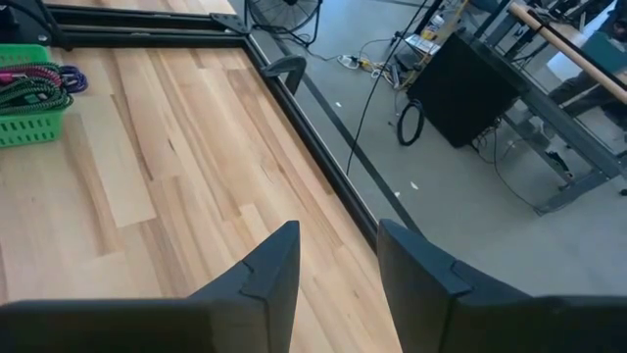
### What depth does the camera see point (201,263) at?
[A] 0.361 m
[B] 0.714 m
A

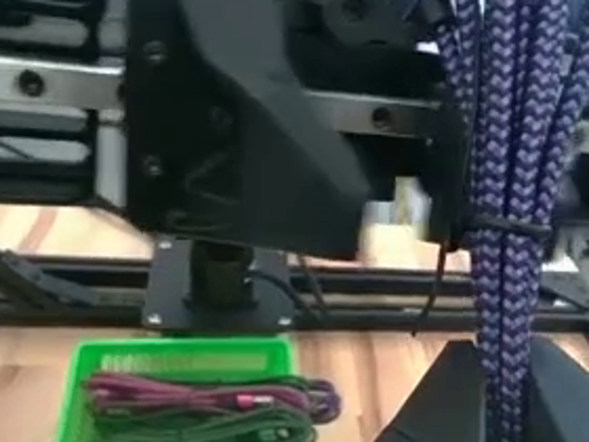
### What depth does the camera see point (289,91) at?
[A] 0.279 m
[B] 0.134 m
B

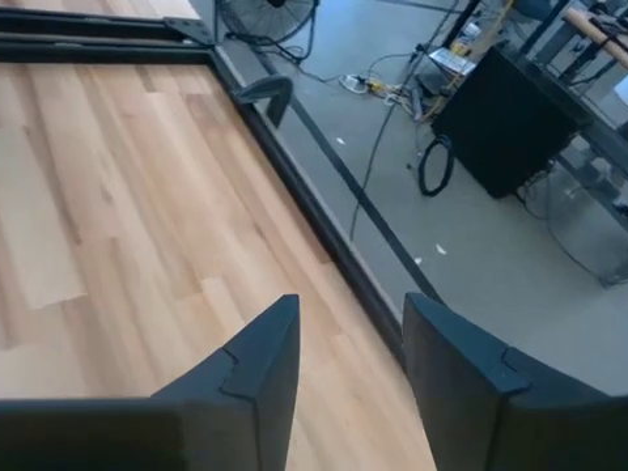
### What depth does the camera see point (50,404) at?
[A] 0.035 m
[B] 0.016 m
A

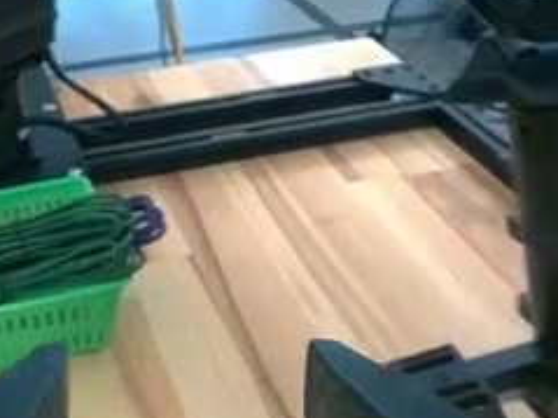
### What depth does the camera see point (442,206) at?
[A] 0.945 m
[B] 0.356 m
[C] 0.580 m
C

